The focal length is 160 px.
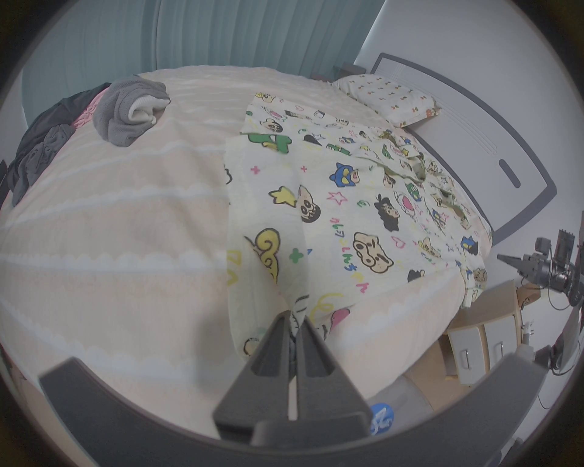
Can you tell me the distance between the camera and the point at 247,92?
32.3cm

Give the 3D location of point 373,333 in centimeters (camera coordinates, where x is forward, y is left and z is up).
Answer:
(11.1, -7.1, -8.5)

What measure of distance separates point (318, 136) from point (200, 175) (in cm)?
21.3

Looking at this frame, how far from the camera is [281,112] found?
0.893 feet

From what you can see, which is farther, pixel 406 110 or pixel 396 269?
pixel 406 110

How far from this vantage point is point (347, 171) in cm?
20.6

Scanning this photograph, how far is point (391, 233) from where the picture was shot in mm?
171

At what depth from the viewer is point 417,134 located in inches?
27.44

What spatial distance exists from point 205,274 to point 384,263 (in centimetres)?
16.1

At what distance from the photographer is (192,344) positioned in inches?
3.07

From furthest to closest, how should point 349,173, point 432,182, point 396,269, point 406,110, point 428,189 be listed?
point 406,110 → point 432,182 → point 428,189 → point 349,173 → point 396,269

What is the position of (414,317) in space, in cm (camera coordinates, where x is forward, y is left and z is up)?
(12.8, -13.1, -8.9)

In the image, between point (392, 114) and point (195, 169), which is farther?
point (392, 114)

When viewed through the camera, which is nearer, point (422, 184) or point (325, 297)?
point (325, 297)

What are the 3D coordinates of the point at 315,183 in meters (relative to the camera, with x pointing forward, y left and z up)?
(0.172, -0.028, 0.057)

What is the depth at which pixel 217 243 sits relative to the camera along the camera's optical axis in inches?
4.59

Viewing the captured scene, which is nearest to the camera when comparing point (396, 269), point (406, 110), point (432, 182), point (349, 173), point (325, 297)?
point (325, 297)

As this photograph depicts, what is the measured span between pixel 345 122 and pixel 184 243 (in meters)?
0.431

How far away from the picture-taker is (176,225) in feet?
0.375

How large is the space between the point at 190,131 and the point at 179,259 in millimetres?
189

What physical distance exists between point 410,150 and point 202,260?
21.38 inches

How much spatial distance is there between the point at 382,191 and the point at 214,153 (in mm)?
237

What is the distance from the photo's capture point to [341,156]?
21.9cm
